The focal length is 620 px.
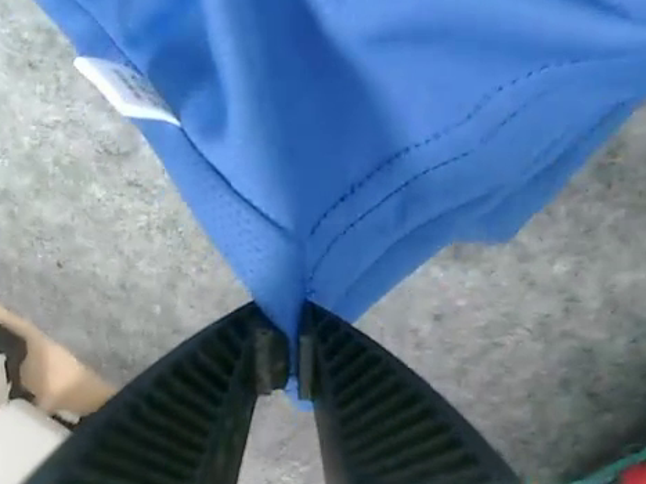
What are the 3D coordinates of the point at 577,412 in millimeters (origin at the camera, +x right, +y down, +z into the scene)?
(81, 54, 200)

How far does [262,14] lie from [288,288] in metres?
0.059

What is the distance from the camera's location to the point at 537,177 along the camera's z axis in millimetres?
147

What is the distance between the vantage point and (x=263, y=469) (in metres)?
0.238

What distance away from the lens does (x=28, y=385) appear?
0.232 m

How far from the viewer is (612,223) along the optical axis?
0.533 ft

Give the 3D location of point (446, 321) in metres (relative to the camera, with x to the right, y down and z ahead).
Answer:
(0.037, 0.024, 0.188)

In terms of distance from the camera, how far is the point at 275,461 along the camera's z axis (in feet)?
0.769

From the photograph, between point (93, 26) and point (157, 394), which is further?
point (93, 26)

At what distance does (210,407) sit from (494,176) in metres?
0.083

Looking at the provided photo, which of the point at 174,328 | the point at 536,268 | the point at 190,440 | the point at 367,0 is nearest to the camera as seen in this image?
the point at 190,440

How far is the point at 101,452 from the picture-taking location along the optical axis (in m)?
0.088

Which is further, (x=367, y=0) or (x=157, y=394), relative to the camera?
(x=367, y=0)

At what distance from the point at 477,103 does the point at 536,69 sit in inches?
0.55

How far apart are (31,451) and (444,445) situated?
180mm

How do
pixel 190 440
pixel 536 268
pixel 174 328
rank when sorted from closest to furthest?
pixel 190 440
pixel 536 268
pixel 174 328

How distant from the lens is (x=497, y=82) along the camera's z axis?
13.7cm

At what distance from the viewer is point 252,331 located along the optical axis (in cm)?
12.2

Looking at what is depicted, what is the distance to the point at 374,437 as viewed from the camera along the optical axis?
0.094 metres

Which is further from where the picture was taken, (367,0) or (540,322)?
(540,322)

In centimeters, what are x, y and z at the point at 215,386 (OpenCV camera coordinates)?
(-1.8, 2.4, 10.7)

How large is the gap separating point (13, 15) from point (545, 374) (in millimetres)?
179

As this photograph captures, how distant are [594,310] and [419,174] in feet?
0.235
